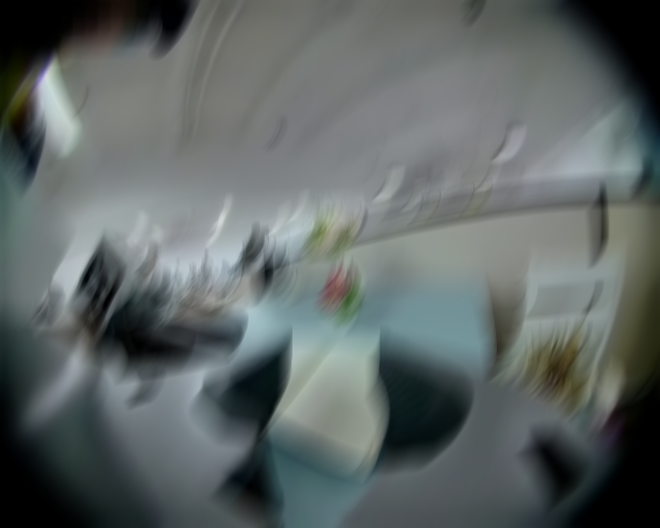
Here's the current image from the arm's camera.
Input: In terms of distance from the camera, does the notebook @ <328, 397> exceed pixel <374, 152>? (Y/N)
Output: N
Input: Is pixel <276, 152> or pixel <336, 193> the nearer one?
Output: pixel <276, 152>
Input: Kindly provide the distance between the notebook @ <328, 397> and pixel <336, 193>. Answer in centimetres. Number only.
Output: 420
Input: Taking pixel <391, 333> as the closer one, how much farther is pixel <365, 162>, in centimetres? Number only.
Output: 365
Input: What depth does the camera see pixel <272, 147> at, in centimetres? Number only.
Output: 262
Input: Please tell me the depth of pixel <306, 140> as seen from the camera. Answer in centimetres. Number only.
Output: 295
